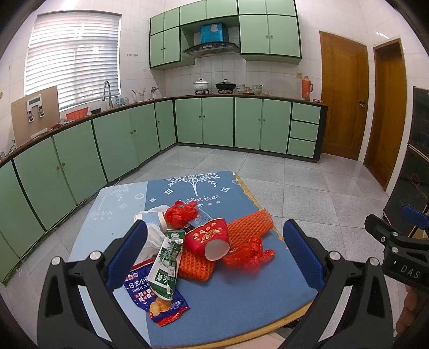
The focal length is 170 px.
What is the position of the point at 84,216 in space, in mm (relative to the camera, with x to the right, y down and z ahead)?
(-1173, 354, 1082)

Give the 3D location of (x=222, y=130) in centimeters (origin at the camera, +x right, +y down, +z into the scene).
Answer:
(10.0, -61.9, 220.5)

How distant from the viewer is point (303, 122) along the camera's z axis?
1738mm

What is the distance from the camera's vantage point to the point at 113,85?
1687 millimetres

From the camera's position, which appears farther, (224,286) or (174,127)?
(174,127)

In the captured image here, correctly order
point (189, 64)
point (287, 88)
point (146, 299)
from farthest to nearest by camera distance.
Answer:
point (189, 64) → point (287, 88) → point (146, 299)

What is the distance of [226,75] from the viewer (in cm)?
226.9

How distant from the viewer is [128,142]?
162.0 cm

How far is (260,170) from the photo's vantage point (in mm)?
1750

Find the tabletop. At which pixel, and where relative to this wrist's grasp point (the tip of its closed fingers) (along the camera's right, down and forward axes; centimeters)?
(241, 303), offset (4.6, 19.0, 9.4)

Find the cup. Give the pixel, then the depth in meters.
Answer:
[210,238], 0.279 meters

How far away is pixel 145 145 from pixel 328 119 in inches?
104.54

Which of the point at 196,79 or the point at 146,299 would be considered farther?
the point at 196,79

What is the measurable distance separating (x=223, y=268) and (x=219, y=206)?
0.203 meters

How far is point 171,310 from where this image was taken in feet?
0.666

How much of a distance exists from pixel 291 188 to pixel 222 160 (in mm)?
913

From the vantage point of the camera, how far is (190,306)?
22.1cm

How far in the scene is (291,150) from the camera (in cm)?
196.9

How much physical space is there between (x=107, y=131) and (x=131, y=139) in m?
0.341
